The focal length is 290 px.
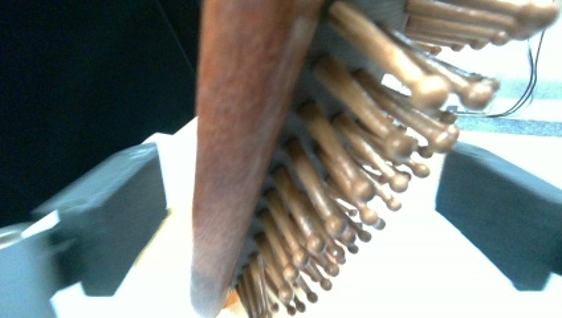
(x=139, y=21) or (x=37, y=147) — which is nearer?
(x=37, y=147)

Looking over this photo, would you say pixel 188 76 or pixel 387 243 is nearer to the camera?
pixel 387 243

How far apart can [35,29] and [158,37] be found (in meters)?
0.361

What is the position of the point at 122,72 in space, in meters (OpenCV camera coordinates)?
(-0.567, -0.310, 1.028)

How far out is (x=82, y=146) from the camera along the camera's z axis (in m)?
1.018

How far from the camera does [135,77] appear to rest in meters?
1.062

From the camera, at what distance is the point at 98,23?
938 millimetres

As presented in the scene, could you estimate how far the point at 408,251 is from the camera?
7.98 inches

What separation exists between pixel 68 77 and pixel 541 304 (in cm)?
118.2

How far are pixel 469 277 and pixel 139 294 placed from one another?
248 millimetres

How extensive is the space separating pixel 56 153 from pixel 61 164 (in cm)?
4.7

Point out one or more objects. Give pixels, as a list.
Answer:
- brush (265, 153)

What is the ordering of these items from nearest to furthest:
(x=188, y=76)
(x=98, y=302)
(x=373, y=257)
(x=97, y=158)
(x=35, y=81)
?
(x=373, y=257)
(x=98, y=302)
(x=35, y=81)
(x=97, y=158)
(x=188, y=76)

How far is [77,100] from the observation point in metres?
0.964

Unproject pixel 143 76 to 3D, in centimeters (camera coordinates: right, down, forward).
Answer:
(-51.4, -31.0, 107.8)

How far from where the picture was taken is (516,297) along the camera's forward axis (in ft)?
0.533

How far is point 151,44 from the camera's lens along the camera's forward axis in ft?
3.503

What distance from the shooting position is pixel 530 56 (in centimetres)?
105.0
